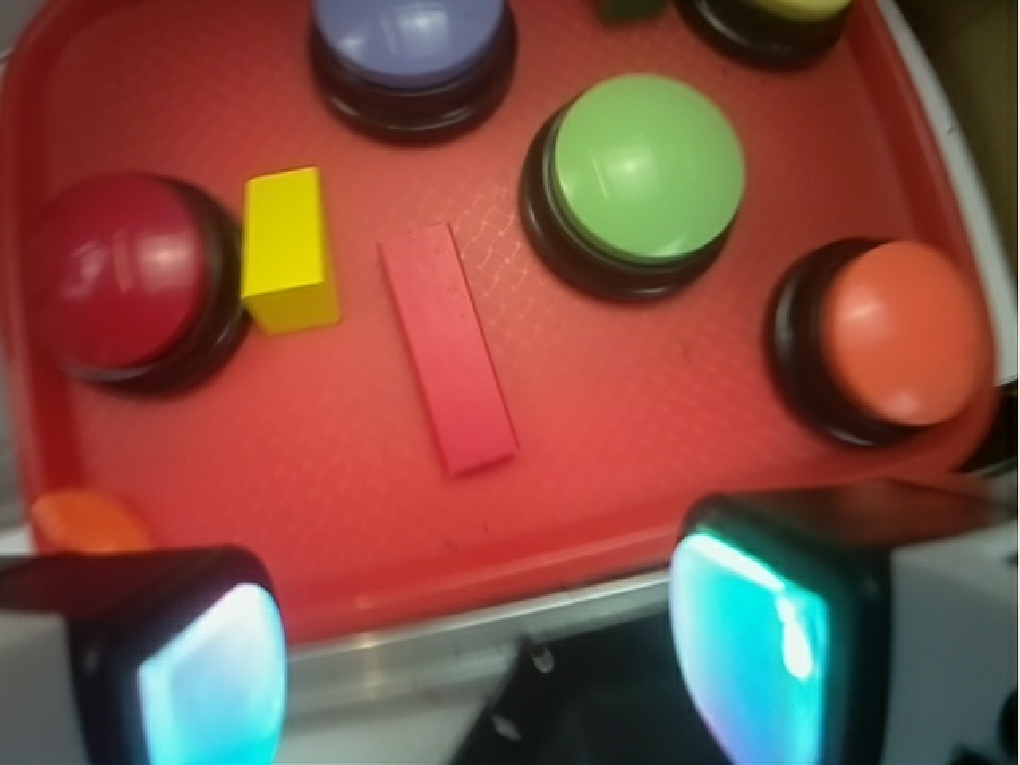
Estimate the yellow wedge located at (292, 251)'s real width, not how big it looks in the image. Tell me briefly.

I'd put it at 0.032 metres.

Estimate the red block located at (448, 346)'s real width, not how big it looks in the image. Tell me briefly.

I'd put it at 0.028 metres.

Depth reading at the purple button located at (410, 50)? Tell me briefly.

Roughly 0.194 metres.

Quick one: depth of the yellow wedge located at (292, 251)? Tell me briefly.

I'd estimate 0.196 metres.

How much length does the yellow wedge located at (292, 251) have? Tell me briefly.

Somewhere around 0.064 metres.

